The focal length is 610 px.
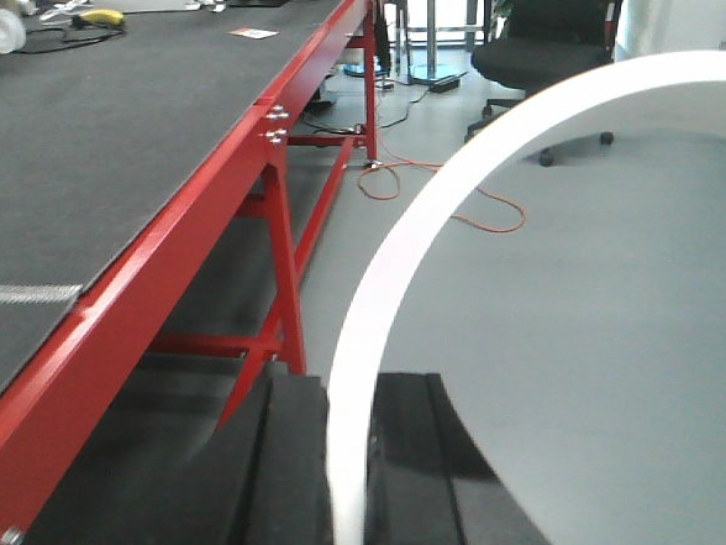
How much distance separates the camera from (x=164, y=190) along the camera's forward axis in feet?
2.781

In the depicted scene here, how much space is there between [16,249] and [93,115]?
0.509 meters

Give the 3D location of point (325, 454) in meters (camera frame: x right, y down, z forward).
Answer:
(-0.006, 0.028, 0.094)

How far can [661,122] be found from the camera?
126mm

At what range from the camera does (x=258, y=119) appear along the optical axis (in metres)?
1.092

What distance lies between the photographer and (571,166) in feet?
8.542

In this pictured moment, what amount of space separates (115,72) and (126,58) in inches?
4.48

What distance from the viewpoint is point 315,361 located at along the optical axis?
1.684 m

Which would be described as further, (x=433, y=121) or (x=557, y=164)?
(x=433, y=121)

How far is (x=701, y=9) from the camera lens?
2769 mm

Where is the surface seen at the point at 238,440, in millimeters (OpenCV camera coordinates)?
(-19, 25, 93)

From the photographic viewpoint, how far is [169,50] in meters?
1.518

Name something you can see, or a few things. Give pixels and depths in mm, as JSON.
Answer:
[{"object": "white pipe", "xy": [450, 182], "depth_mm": 106}]

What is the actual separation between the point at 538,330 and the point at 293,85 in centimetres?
97.9

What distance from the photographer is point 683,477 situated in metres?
1.356

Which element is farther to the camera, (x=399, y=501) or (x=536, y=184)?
(x=536, y=184)

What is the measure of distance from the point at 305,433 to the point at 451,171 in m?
0.054

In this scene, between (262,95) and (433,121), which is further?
(433,121)
